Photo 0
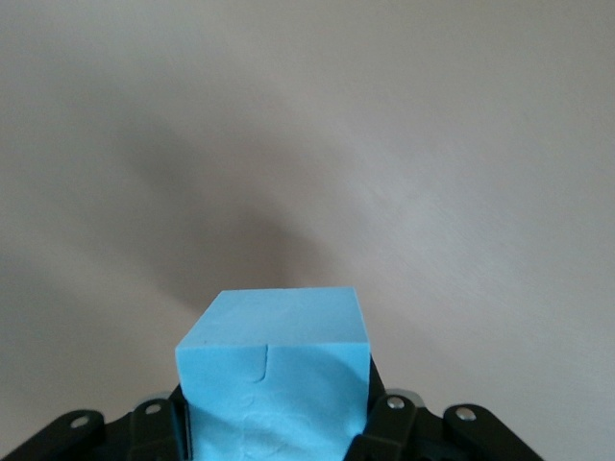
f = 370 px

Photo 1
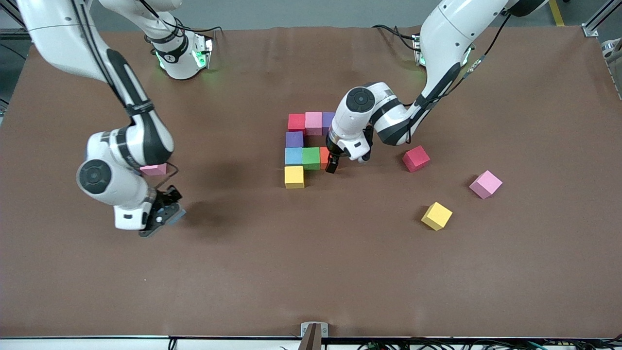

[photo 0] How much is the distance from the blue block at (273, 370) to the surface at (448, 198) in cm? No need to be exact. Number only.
17
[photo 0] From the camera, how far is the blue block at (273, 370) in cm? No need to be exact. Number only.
12
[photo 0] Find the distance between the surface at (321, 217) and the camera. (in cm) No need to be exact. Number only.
24
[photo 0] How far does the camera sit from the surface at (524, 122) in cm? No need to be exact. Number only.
23
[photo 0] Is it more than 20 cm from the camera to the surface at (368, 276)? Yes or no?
yes
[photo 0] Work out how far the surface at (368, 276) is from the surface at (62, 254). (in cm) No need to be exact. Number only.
20
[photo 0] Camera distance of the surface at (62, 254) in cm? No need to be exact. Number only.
25
